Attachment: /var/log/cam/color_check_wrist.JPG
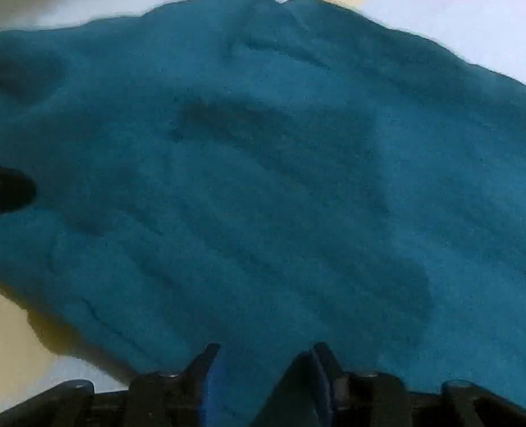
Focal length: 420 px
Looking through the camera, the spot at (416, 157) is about 188 mm away.
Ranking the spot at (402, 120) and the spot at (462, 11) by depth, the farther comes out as the spot at (462, 11).
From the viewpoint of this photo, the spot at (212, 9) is 254 mm away.
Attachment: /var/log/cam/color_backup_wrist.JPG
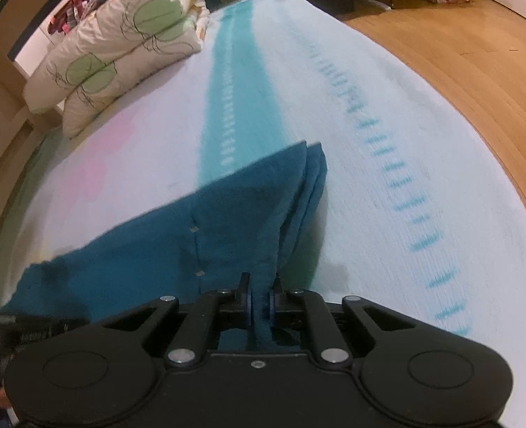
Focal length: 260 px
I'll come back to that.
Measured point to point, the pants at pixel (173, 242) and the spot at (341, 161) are 178 mm apart.
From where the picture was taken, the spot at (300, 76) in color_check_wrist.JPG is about 221 mm away.
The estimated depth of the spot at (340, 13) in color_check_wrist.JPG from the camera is 236 mm.
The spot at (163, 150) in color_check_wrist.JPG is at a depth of 207 mm.
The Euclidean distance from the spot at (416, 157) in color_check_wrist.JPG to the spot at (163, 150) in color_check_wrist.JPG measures 123 mm.
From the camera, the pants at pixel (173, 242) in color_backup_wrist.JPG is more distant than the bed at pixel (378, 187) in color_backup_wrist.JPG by 35 mm.
